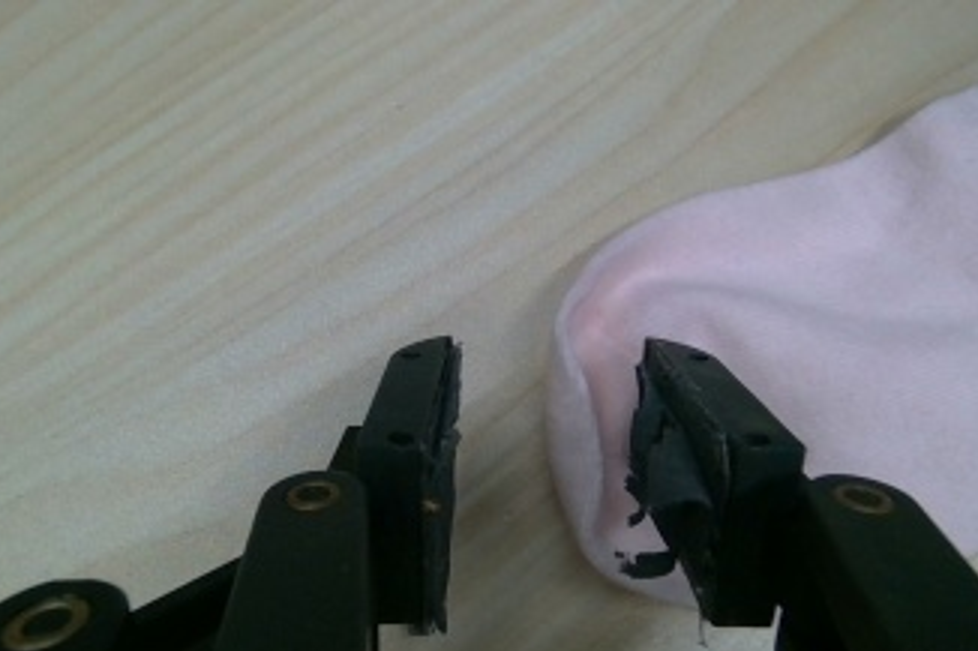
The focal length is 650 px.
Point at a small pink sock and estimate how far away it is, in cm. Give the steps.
Pixel: (895, 283)
Edge pixels: (807, 175), (977, 546)
Apparent size = √((977 − 807)² + (546 − 175)²) = 408 px
Real size ≈ 7.4 cm
Depth = focal length × real size ÷ apparent size = 650 × 7.4 ÷ 408 = 11.8 cm
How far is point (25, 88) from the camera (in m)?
0.14
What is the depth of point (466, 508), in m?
0.12
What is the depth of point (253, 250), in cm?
12.8
